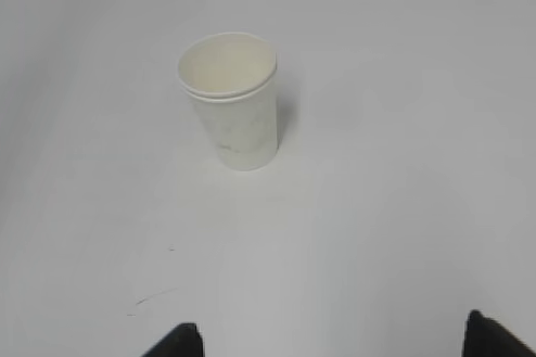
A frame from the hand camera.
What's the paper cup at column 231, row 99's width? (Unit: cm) About 6.3 cm
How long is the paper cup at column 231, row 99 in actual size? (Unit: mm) About 101 mm
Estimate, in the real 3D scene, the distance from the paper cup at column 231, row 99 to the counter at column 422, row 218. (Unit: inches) About 6.4 in
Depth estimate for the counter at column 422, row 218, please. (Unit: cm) About 40.2 cm
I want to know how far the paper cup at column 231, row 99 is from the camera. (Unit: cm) About 37.3 cm
